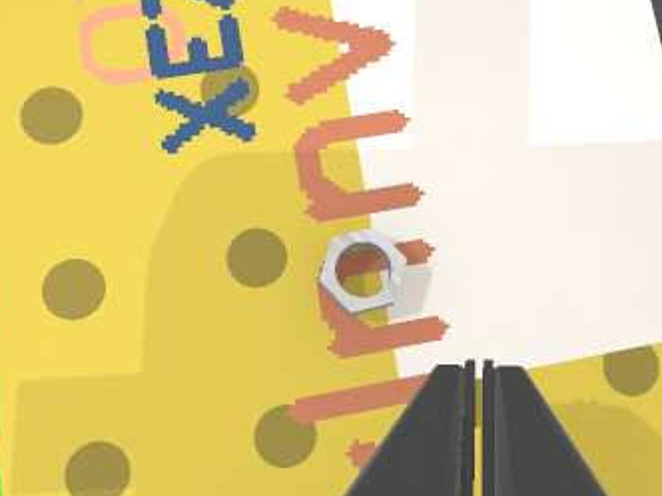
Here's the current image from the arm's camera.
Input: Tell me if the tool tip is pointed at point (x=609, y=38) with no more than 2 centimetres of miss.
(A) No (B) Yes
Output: (A) No
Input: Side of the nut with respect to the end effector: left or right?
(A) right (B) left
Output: (B) left
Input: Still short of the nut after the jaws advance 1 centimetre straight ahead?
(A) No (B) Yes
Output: (B) Yes
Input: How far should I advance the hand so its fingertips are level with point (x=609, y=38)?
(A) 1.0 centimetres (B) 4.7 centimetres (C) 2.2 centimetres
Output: (B) 4.7 centimetres
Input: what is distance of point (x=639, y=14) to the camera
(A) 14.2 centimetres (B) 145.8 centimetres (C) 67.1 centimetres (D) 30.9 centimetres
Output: (A) 14.2 centimetres
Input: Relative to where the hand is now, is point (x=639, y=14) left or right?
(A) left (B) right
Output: (B) right
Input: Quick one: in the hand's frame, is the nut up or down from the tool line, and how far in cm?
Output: 0.7 centimetres up
